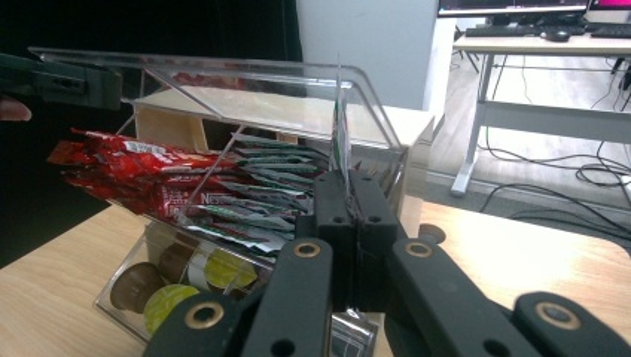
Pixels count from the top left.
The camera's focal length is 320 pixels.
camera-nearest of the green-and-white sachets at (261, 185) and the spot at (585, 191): the green-and-white sachets at (261, 185)
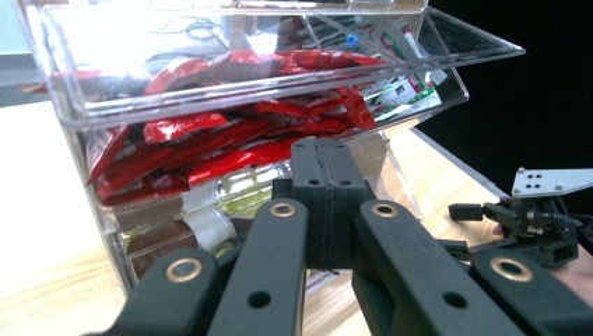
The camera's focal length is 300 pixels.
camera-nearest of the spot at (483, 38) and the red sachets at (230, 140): the red sachets at (230, 140)
